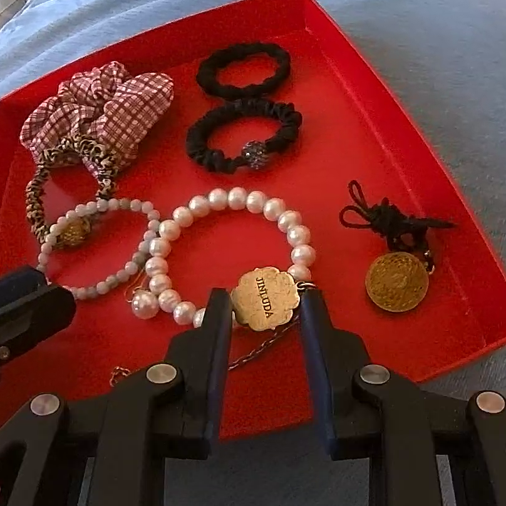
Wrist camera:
Q: Tell me the width of the dark scrunchie at (253, 156) in the real world. Measure in m.
A: 0.06 metres.
Q: How far off is the dark scrunchie at (253, 156) from whoever took this picture? Measure in m.
A: 0.18 metres.
Q: From where this photo was taken, how far away is the red tray? Measure in m.
A: 0.19 metres.
